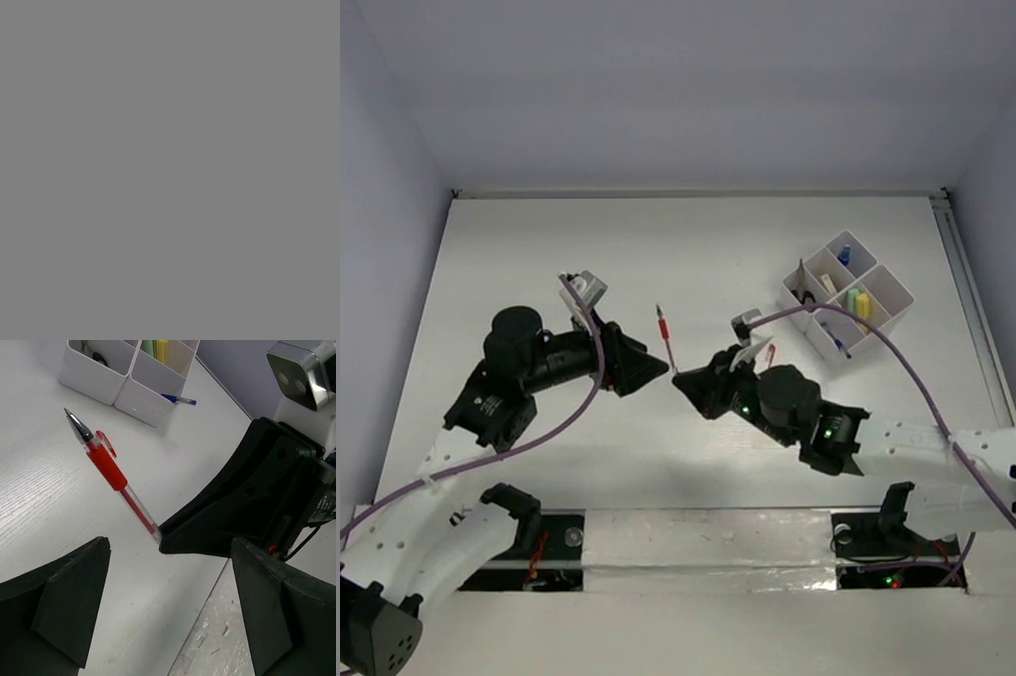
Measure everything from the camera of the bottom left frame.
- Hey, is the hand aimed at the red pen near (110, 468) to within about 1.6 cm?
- no
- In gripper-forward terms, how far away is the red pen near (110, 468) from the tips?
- 3.4 cm
